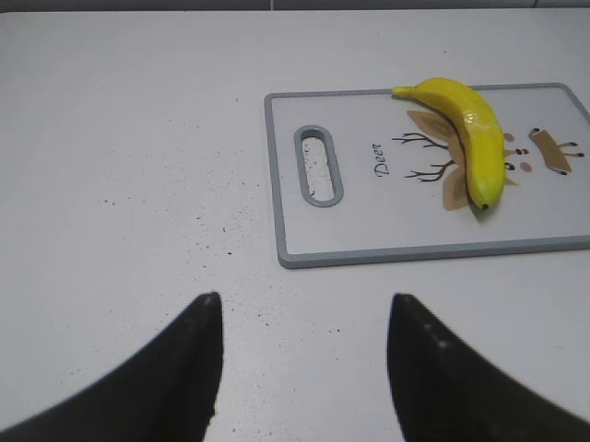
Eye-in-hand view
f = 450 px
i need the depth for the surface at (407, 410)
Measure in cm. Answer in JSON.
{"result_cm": 10.3}
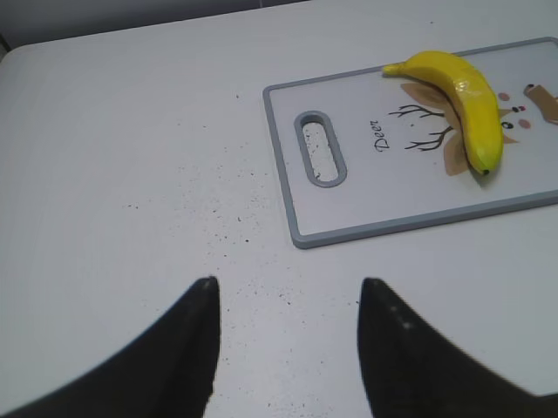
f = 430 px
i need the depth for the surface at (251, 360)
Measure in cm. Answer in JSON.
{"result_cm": 33.2}
